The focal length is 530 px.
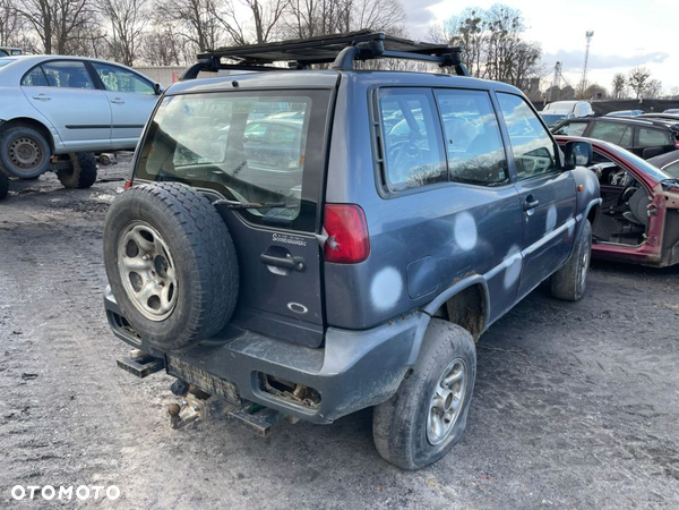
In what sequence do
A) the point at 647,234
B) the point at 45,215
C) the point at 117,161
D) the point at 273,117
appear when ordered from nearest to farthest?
the point at 273,117, the point at 647,234, the point at 45,215, the point at 117,161

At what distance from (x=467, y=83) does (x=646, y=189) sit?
331 centimetres

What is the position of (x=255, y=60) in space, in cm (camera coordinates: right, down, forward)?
(-62, -142, 384)

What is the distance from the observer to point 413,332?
240cm

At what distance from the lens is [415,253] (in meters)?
2.38

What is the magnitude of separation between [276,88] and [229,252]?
78 centimetres

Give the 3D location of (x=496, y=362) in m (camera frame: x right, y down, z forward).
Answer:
(1.14, 0.78, 3.82)

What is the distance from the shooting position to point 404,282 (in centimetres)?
232

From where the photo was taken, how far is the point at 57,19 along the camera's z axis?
29.6 m

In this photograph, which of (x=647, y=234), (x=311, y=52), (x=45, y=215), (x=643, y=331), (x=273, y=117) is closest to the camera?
(x=273, y=117)

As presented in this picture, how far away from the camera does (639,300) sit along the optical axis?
5062 millimetres

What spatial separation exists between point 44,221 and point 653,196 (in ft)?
25.3

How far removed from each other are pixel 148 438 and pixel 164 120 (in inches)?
69.6

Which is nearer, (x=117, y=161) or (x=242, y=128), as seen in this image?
(x=242, y=128)

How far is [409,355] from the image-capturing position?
7.82 feet

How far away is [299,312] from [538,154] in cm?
249

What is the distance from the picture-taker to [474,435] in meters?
2.97

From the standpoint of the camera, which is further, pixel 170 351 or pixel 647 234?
pixel 647 234

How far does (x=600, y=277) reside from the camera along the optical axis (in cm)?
579

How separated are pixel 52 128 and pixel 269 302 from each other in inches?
272

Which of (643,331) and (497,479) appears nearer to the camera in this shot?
(497,479)

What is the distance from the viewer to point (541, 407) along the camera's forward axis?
3240 millimetres

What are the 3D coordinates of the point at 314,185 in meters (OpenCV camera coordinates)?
(-0.11, -0.29, 2.22)
